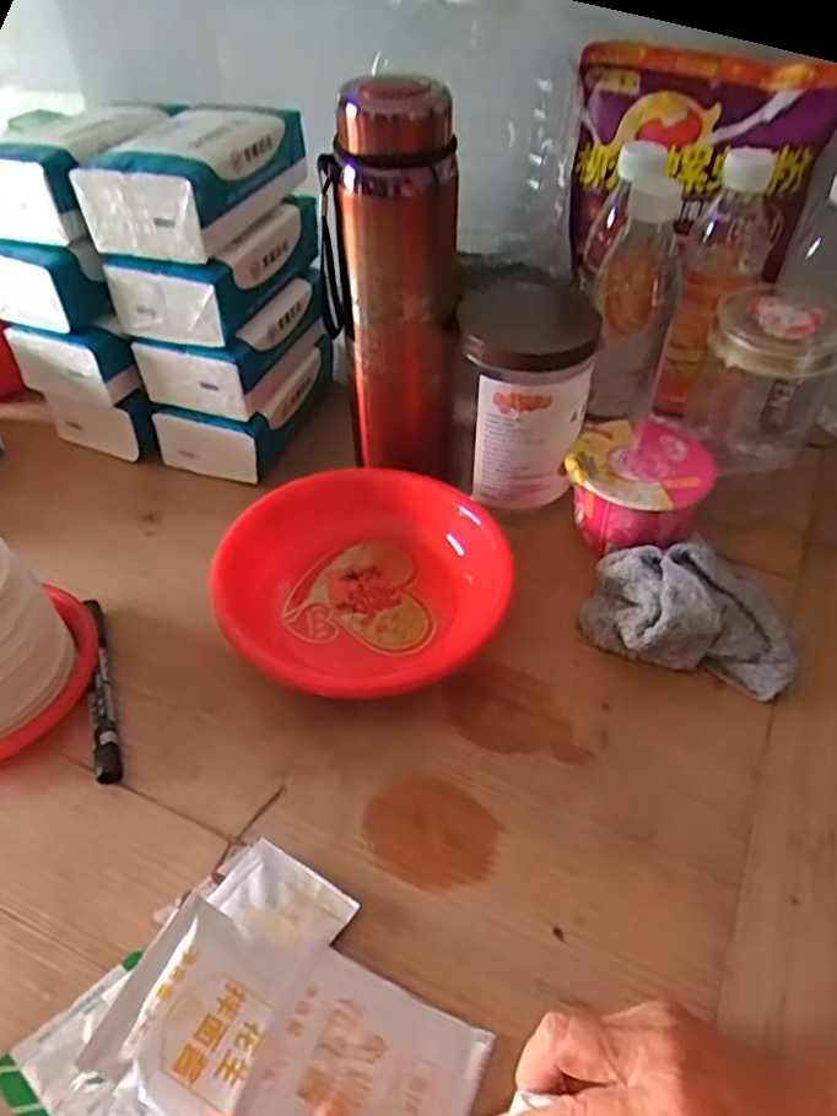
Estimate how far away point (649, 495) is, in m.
0.532
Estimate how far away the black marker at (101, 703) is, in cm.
48.0
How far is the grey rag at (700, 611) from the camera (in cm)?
49.9
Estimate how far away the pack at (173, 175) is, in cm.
54.0
